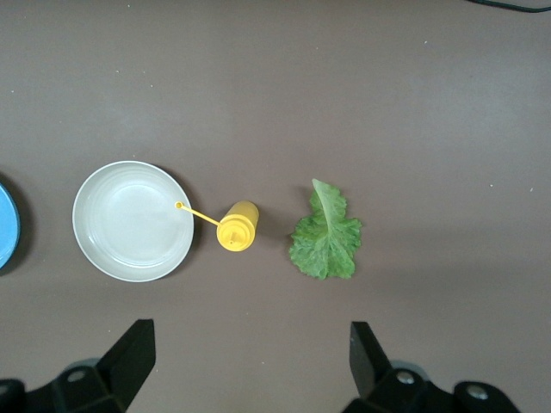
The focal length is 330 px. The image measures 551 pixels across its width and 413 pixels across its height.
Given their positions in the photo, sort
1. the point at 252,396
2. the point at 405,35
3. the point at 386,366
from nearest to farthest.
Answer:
the point at 386,366, the point at 405,35, the point at 252,396

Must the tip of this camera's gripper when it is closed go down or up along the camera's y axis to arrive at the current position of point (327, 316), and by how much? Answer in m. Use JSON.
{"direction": "down", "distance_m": 0.126}

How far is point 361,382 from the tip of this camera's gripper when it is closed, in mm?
57

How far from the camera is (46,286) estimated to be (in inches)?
22.78

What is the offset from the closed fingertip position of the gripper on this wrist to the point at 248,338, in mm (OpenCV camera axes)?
(-40, 169, 417)

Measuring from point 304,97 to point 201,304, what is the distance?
38.6 cm

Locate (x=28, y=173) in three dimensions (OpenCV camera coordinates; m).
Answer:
(-0.417, -0.058, 0.553)

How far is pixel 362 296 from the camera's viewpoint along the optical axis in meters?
0.565

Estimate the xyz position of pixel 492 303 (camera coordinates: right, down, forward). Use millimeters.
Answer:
(364, 162, 560)

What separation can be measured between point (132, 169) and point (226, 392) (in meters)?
0.424

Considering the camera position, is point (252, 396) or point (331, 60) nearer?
point (331, 60)

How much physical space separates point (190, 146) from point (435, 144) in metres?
0.391

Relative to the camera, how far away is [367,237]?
55.2 centimetres

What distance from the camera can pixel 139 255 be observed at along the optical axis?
55.8cm

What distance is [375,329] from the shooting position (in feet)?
1.877

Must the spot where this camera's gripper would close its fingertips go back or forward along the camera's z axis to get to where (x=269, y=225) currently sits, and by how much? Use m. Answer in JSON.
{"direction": "forward", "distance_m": 0.389}

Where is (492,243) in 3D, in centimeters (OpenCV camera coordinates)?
(35.6, 6.0, 54.6)

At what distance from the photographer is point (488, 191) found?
1.755ft

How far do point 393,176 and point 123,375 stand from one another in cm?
49.5

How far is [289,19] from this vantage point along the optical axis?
20.01 inches

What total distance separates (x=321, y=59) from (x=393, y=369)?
0.494 meters

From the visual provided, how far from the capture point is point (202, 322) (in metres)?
0.579

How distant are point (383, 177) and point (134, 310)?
480 mm

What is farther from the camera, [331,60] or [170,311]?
[170,311]

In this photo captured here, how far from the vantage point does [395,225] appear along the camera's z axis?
1.794ft

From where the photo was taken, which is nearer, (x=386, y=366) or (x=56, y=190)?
(x=386, y=366)

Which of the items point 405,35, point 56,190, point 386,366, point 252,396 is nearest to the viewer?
point 386,366
